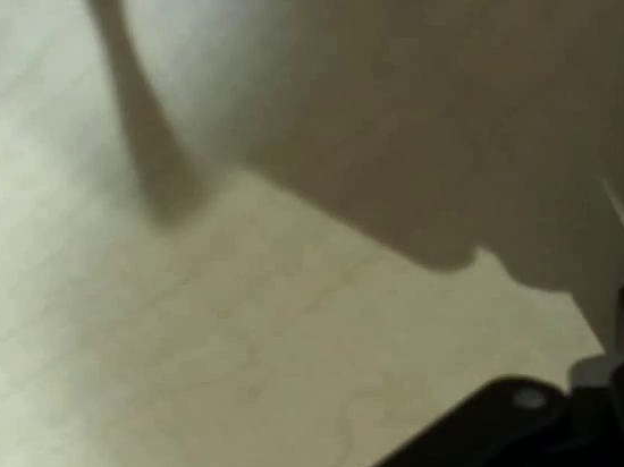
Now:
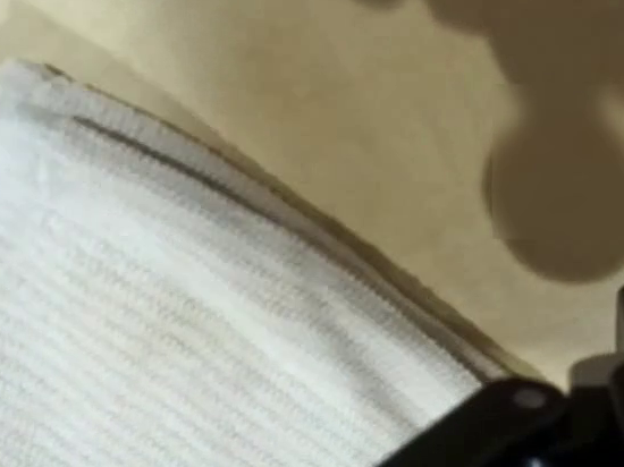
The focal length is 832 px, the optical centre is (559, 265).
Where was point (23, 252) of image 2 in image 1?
out of view
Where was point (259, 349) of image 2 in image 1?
out of view
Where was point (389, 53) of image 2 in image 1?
out of view
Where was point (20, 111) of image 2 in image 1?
out of view
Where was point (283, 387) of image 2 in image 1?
out of view
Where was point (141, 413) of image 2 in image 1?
out of view
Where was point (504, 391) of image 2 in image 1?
on the gripper
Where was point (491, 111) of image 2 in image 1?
out of view
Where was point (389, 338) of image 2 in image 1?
out of view
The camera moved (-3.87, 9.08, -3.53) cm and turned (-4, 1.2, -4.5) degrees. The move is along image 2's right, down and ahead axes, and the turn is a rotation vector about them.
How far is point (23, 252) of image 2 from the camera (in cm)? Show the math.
In image 1: out of view, so can't triangulate
Depth by eye ≈ 22.6 cm
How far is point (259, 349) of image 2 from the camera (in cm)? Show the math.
In image 1: out of view, so can't triangulate
Depth by eye ≈ 23.2 cm
